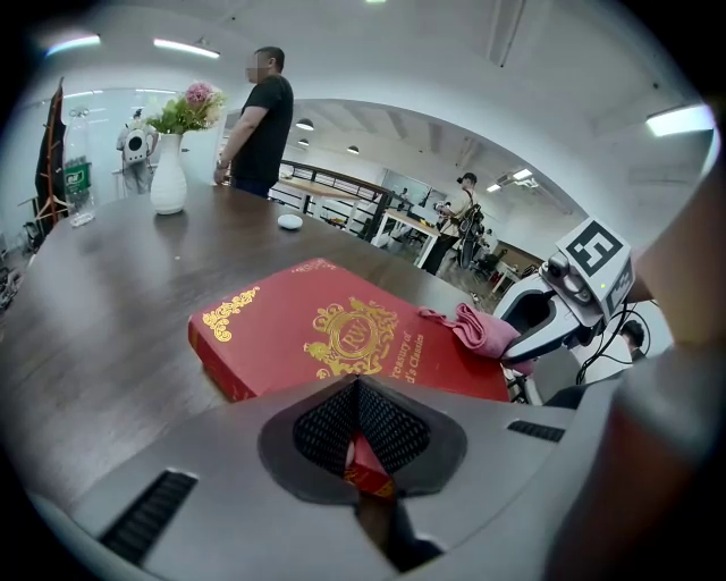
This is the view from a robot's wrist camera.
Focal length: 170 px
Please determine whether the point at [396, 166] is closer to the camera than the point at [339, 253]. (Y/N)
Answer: N
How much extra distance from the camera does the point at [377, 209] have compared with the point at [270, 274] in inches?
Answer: by 79.0 in
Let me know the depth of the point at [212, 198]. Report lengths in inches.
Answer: 17.9 in, roughly.
